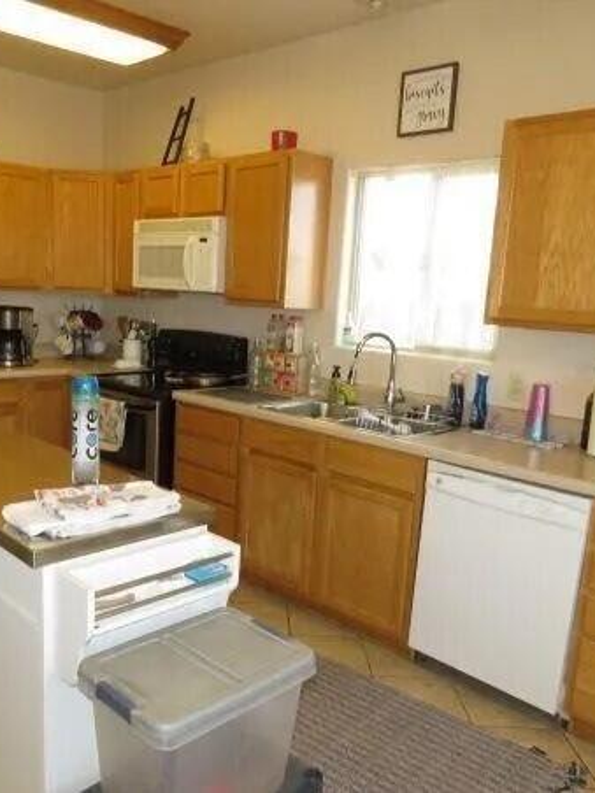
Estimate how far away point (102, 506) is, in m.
1.478
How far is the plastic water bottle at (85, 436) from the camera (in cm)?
168.0
